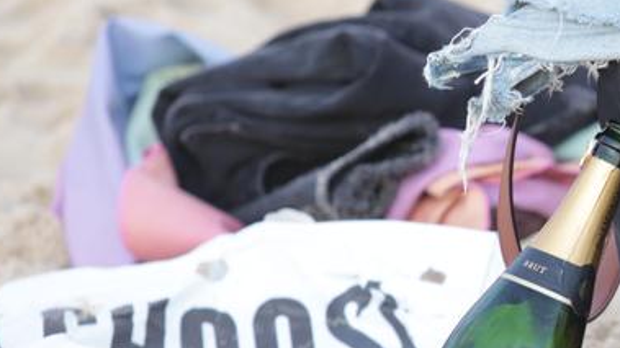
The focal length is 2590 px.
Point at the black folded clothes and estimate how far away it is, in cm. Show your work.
Position in the image: (332, 111)
Edges: (166, 147), (584, 74)
Size in pixels = √((584 − 166)² + (147 − 74)²) = 424 px
Physical size ≈ 33.0 cm
Depth = focal length × physical size / size in pixels = 2590 × 33.0 / 424 = 201.6 cm
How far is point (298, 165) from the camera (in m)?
2.03
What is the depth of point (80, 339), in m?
1.83
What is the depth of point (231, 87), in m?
2.02
